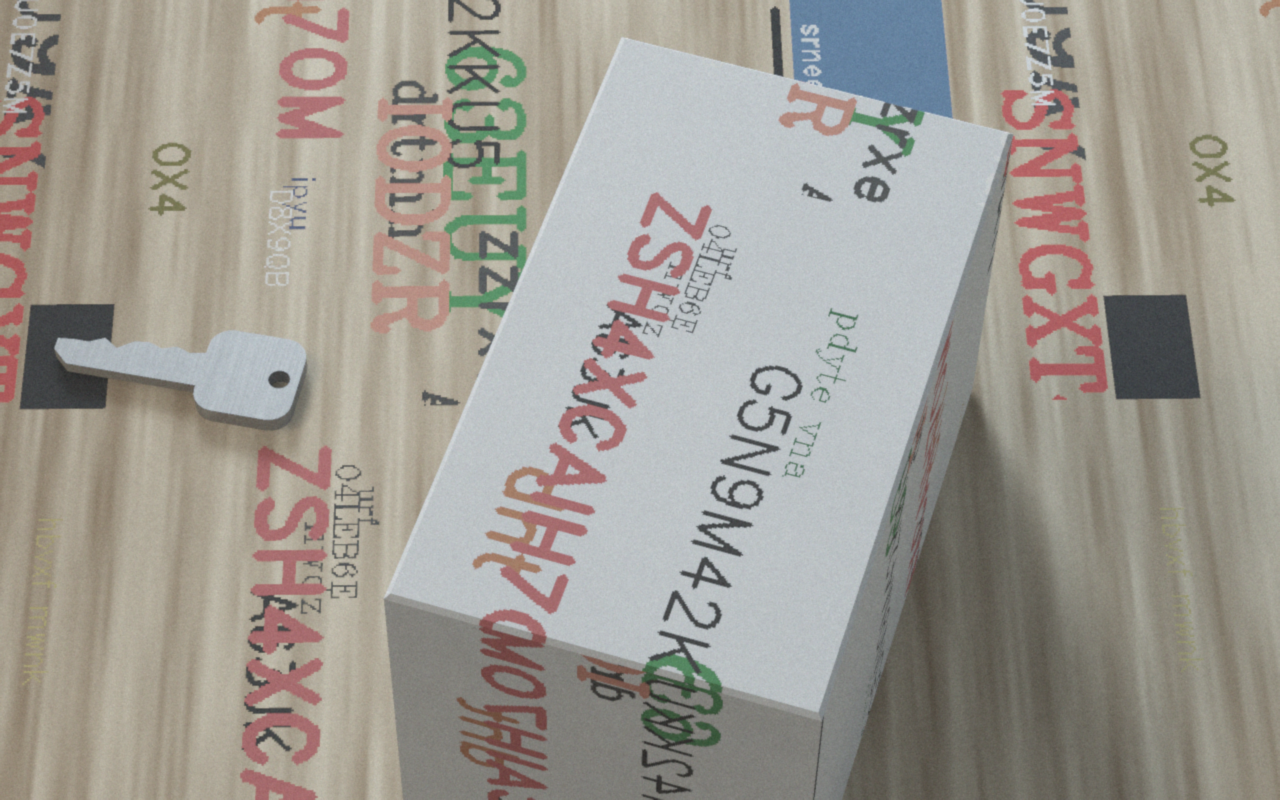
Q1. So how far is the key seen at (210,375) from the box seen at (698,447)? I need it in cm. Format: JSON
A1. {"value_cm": 12.7}

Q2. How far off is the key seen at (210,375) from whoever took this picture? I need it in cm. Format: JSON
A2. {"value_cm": 60.6}

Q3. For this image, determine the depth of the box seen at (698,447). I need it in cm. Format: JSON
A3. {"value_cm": 51.4}

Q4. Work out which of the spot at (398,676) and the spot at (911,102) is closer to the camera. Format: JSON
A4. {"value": "spot at (398,676)"}

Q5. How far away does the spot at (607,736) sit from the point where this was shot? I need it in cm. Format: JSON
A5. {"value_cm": 51.1}

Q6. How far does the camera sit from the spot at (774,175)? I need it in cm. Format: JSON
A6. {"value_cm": 54.5}

